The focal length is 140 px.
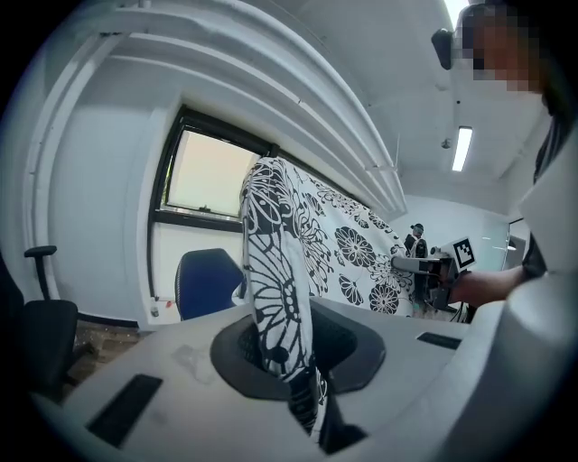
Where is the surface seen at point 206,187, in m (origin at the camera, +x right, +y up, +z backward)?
(-0.647, 0.331, -0.936)

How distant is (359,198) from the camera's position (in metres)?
2.413

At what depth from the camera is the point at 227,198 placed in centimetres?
107.4

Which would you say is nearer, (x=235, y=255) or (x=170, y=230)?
(x=170, y=230)

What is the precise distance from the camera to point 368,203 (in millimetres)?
2577

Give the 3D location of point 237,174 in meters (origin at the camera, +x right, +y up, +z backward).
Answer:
(-0.441, 0.463, -1.053)

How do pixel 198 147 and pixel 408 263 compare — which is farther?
pixel 198 147

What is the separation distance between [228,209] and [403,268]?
1197mm

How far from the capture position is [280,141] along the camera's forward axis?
3.599 ft

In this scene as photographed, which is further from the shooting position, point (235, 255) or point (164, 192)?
point (235, 255)

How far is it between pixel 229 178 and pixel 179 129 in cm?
53.2

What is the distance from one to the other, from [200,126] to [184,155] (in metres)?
0.234

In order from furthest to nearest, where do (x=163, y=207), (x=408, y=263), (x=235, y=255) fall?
(x=235, y=255)
(x=163, y=207)
(x=408, y=263)

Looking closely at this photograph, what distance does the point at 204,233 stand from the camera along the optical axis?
97.9 cm

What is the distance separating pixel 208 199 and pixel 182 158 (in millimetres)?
366

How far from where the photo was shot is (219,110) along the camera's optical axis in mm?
711

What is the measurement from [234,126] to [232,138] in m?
0.101

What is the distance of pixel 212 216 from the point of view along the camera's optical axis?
3.291 ft

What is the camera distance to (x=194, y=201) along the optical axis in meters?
0.914

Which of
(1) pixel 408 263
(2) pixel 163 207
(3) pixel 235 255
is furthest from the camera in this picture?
(3) pixel 235 255

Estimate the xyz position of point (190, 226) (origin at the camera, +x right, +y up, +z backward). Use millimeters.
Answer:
(-748, 22, -891)

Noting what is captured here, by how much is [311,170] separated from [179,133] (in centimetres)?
131.0

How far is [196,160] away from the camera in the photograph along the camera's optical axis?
0.820 m
